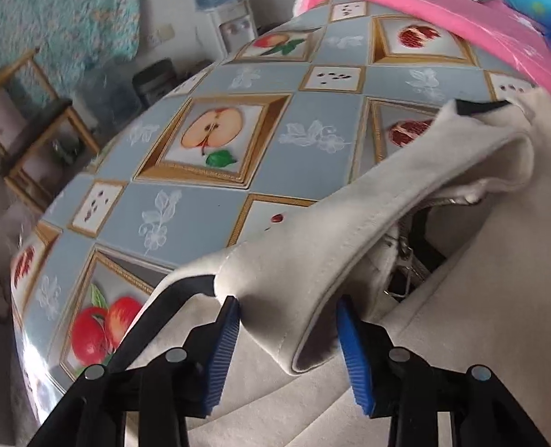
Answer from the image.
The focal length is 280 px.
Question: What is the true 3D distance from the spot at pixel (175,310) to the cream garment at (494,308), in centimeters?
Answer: 18.4

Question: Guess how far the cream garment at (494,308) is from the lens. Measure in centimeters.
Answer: 11.0

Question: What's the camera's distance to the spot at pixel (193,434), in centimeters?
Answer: 11.6

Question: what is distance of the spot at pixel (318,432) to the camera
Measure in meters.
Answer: 0.100

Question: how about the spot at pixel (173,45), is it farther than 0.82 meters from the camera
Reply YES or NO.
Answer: YES

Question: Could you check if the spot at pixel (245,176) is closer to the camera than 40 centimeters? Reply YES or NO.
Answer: YES

